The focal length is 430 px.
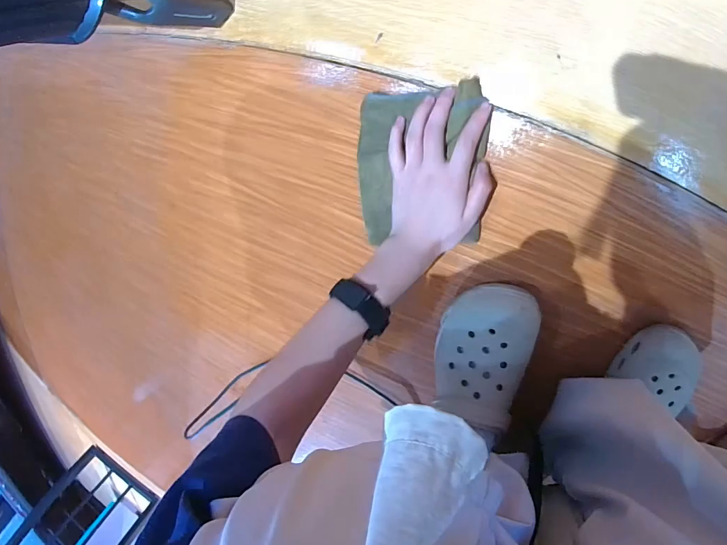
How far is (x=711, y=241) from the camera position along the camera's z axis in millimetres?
314

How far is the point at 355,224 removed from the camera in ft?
1.52

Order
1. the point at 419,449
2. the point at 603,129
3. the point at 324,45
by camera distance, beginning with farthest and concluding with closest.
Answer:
the point at 324,45 → the point at 603,129 → the point at 419,449

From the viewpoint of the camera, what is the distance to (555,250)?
388mm

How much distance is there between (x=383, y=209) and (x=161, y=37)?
41.7 centimetres

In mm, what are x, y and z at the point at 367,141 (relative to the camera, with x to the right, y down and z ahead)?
(1, -128, 411)

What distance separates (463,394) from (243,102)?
411 millimetres

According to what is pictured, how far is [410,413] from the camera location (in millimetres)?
168

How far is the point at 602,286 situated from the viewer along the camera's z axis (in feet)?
1.24

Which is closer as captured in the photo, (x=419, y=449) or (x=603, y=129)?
(x=419, y=449)

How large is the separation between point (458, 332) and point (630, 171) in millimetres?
233

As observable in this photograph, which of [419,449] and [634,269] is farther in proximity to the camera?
[634,269]

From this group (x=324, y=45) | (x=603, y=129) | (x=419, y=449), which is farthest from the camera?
(x=324, y=45)

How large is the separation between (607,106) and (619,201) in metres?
0.09

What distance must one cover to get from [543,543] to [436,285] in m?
0.29

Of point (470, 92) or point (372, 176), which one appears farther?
point (372, 176)

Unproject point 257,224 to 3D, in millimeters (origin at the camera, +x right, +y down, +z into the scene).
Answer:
(-134, -59, 524)

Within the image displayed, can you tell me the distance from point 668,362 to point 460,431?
31.5 cm

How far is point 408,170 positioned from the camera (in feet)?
1.26

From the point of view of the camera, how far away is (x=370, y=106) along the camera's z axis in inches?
15.56

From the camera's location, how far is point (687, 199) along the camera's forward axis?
312 mm

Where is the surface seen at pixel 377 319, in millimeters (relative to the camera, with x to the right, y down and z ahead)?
(13, 43, 385)

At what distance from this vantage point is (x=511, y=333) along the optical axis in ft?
1.28
